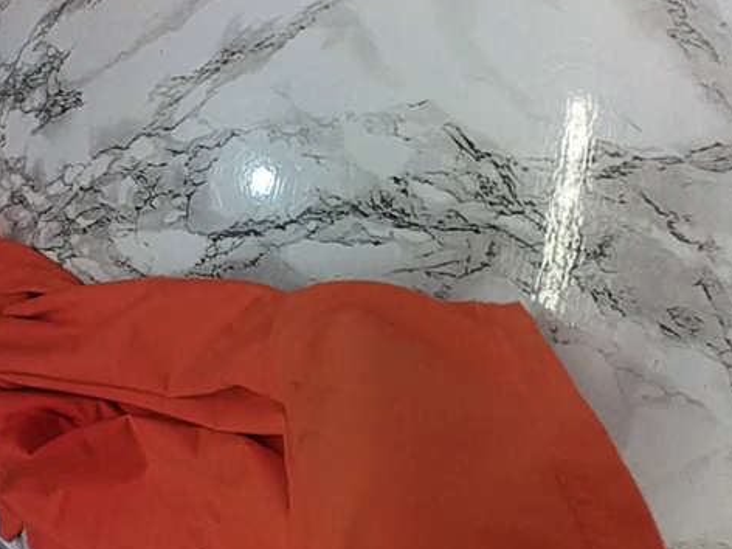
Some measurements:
From the camera's viewpoint, is the spot at pixel <694, 376> closer in than the spot at pixel <137, 47>?
A. No
B. Yes
B
How far into the scene is the spot at pixel <13, 349>, counting from the camera?
A. 0.51 metres
B. 0.29 metres
B
I'd like the distance from the camera to the spot at pixel <10, 283>.
A. 0.32 metres
B. 0.45 metres
A
How far is the spot at pixel <222, 348> from me, looking through this camera?
A. 0.22 metres
B. 0.32 metres
A
how far away is the spot at pixel <169, 103> from the camera in this shot
A. 0.28 metres
B. 0.41 metres
C. 0.18 metres
A
